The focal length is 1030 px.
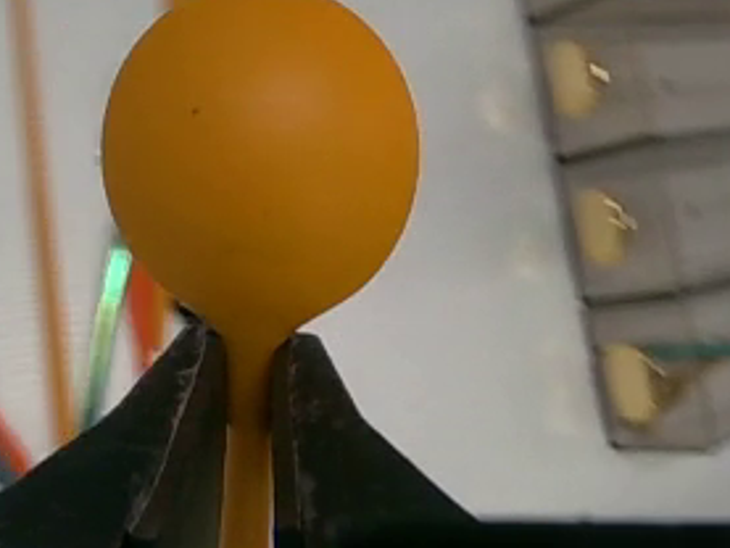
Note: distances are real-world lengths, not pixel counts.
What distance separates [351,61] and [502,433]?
0.413 meters

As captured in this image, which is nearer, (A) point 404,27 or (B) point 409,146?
(B) point 409,146

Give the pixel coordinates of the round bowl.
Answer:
(259,154)

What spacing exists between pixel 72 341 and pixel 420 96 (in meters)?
0.220

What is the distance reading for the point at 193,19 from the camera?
126 mm

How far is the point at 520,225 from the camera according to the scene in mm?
549

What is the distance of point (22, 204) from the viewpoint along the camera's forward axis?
0.394 metres

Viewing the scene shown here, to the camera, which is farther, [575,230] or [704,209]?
[704,209]

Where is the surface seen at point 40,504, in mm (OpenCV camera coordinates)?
(-26, 19, 82)

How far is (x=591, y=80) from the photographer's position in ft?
1.741

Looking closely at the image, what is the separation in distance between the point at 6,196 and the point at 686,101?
0.427 meters

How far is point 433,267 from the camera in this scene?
511 mm

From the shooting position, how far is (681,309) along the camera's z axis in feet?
1.742

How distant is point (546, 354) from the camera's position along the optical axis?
1.800ft

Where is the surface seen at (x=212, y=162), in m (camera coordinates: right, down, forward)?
(-0.019, -0.014, 0.125)

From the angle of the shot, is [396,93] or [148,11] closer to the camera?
[396,93]

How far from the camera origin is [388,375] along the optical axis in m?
0.488

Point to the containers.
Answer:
[683, 219]

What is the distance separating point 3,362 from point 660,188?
12.82 inches
